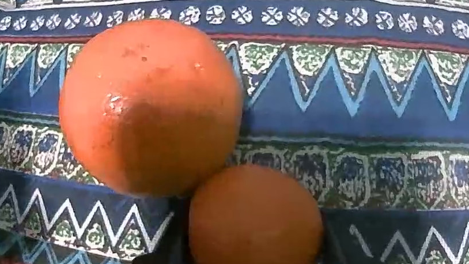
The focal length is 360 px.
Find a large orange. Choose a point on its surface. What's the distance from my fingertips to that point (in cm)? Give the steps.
Where the fingertips would meet: at (258, 236), depth ≈ 12.9 cm
Large orange: at (150, 97), depth ≈ 10.3 cm
Ahead = object depth − fingertip depth = 10.3 − 12.9 = -2.6 cm
Right of the fingertips ≈ -3.2 cm
Down from the fingertips ≈ -4.9 cm
Straight-line distance = √(ahead² + right² + down²) = √((-2.6)² + (-3.2)² + (-4.9)²) = 6.4 cm
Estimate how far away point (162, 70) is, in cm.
10.5
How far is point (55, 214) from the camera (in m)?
0.14
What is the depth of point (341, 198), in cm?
13.8
